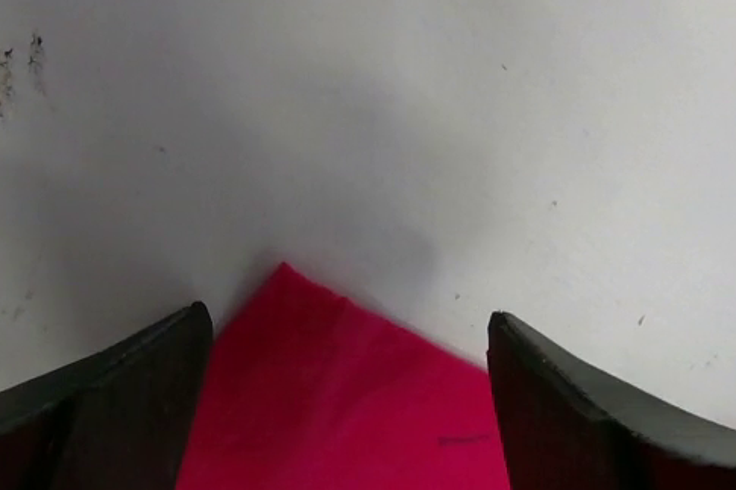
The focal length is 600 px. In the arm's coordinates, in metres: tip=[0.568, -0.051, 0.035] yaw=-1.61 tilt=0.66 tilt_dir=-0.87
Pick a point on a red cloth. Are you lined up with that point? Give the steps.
Red cloth: pixel (345, 483)
Where the gripper would land, going straight down: (313, 290)
Offset right in the image: about 0.009 m
Offset up in the image: about -0.081 m
Image right, in the arm's axes = (cos(yaw), sin(yaw)) = (cos(-1.61), sin(-1.61)) = (-0.039, -0.999)
Image up, in the arm's axes = (-sin(yaw), cos(yaw)) = (0.999, -0.039)
Move = offset right * image right + offset up * image up = 0.009 * (-0.039, -0.999) + (-0.081) * (0.999, -0.039) = (-0.081, -0.006) m
Target = tip + move = (0.568, -0.051) + (-0.081, -0.006) = (0.487, -0.057) m
Distance to move = sqrt((-0.081)^2 + (-0.006)^2) = 0.081 m
Lined up (within 0.02 m)? 0.081 >= 0.02, so no
